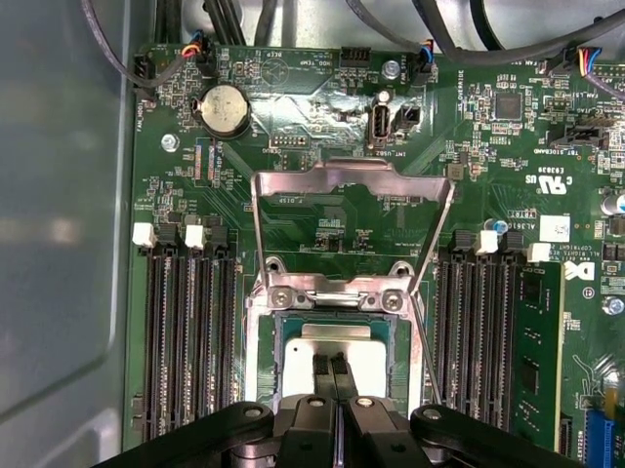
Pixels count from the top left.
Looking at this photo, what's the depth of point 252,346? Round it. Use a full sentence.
Relative to the camera, point 252,346 sits at a depth of 0.17 metres.
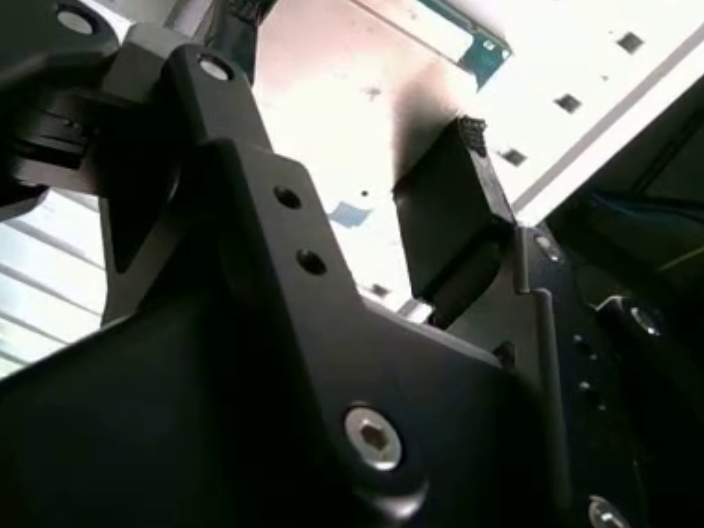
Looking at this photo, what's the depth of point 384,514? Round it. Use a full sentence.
Relative to the camera, point 384,514 sits at a depth of 0.06 metres.
